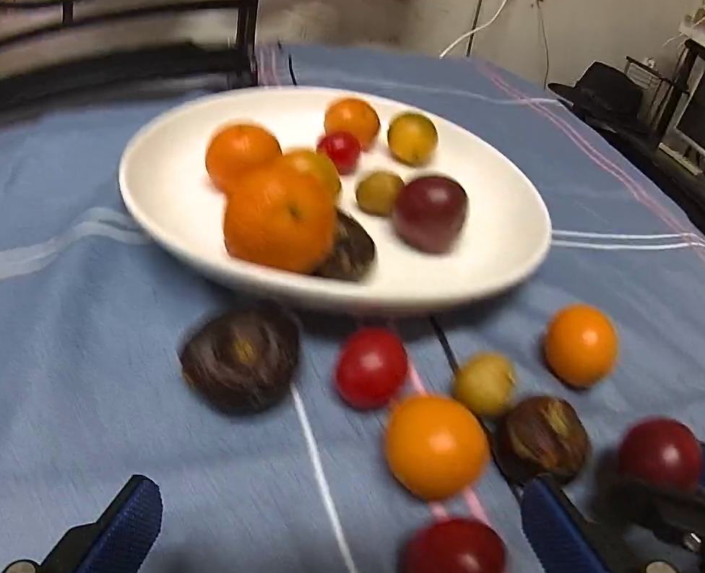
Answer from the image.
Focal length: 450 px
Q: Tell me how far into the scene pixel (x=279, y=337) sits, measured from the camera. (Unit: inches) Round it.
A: Depth: 6 in.
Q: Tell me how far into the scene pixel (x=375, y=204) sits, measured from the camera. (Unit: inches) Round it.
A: Depth: 10 in.
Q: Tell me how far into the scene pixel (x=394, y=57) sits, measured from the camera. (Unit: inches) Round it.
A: Depth: 24 in.
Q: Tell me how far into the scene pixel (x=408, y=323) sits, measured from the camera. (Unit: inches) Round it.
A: Depth: 8 in.
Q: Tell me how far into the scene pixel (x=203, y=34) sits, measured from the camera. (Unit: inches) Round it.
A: Depth: 36 in.
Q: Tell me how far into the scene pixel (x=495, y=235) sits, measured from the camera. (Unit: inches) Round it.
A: Depth: 10 in.
